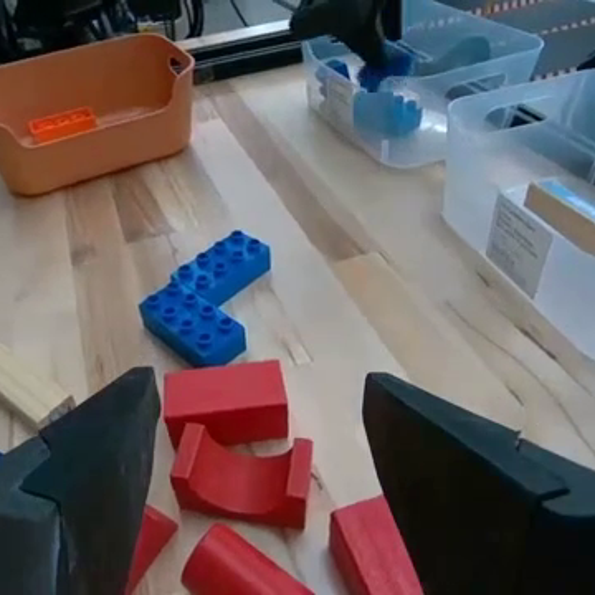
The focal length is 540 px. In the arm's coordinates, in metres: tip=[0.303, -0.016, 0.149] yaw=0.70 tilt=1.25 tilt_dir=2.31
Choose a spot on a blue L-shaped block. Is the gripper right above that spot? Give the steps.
Blue L-shaped block: pixel (205, 298)
Going straight down, the gripper lands: below the image
Offset right in the image ≈ -0.037 m
Offset up in the image ≈ 0.197 m
Image right, in the arm's axes = (cos(yaw), sin(yaw)) = (cos(0.70), sin(0.70)) = (0.765, 0.644)
Image up, in the arm's axes = (-sin(yaw), cos(yaw)) = (-0.644, 0.765)
Move = offset right * image right + offset up * image up = -0.037 * (0.765, 0.644) + 0.197 * (-0.644, 0.765) = (-0.155, 0.127) m
New position = tip + move = (0.303, -0.016) + (-0.155, 0.127) = (0.148, 0.111) m
Distance to move = sqrt((-0.155)^2 + 0.127^2) = 0.200 m
Lined up (within 0.02 m)? 0.200 >= 0.02, so no
